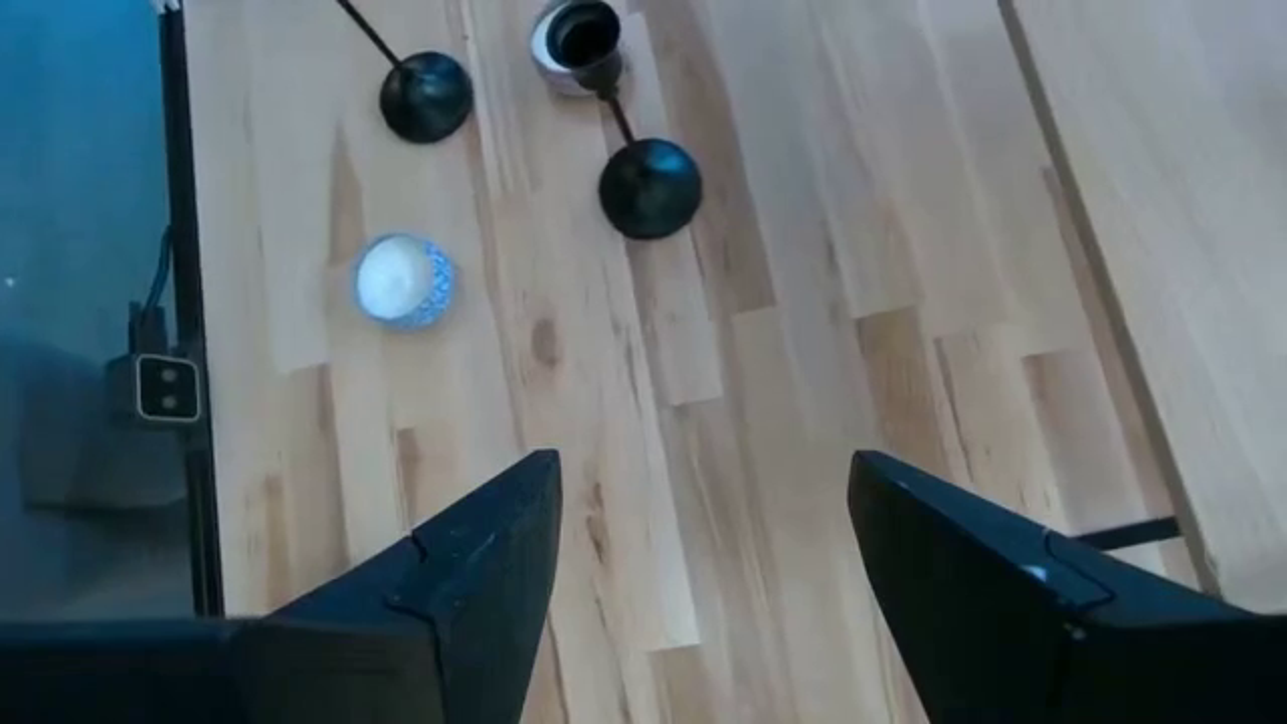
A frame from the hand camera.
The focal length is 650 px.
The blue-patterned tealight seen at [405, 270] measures 2.6 inches across.
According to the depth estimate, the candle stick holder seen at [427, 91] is 17.9 inches from the camera.
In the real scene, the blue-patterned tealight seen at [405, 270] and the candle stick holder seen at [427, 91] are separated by 5.2 inches, point to point.
